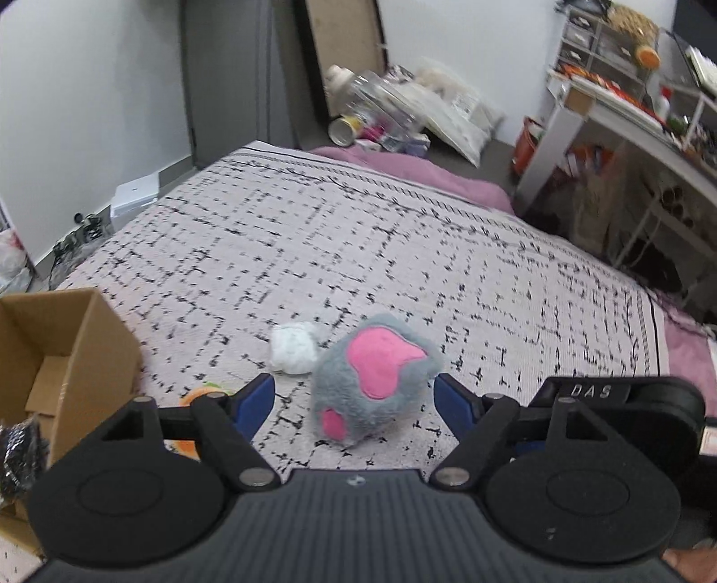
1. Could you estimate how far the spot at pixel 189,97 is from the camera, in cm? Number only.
117.3
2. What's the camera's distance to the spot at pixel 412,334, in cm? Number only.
23.7
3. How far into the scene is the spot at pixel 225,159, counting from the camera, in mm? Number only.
510
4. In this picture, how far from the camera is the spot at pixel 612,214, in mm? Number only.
601
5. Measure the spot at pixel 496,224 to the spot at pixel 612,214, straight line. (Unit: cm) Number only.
46.6
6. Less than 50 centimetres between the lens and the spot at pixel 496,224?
Yes
